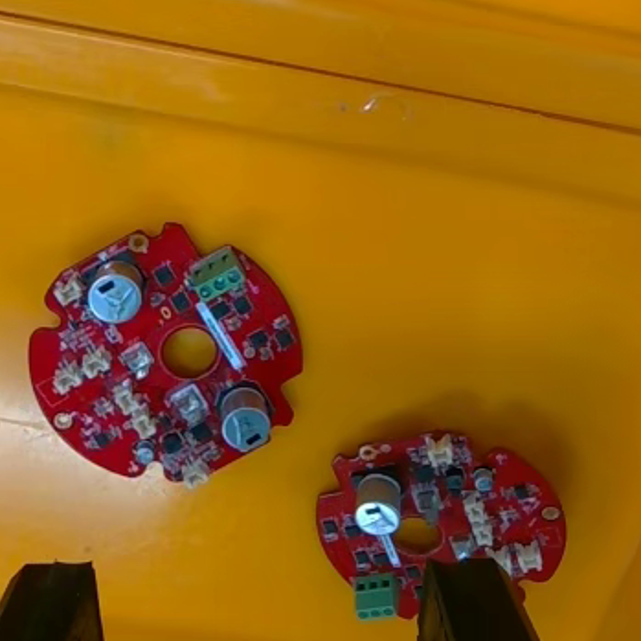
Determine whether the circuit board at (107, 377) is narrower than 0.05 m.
No.

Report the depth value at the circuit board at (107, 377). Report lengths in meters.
0.245 m.

